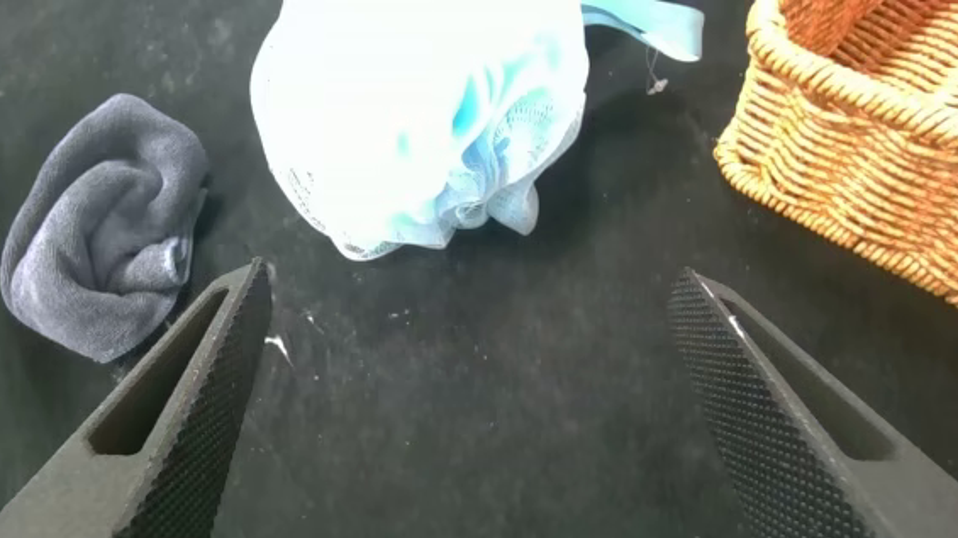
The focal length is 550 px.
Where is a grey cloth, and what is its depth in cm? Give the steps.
Location: (95, 269)
Opposite edges: (53, 340), (169, 117)
Size in the image = sqrt((169 - 53)^2 + (340 - 117)^2) = 251 px
Physical size ≈ 12.7 cm
Distance from the camera = focal length * physical size / size in the image = 550 * 12.7 / 251 = 27.8 cm
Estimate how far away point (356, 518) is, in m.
0.212
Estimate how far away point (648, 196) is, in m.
0.238
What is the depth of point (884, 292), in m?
0.195
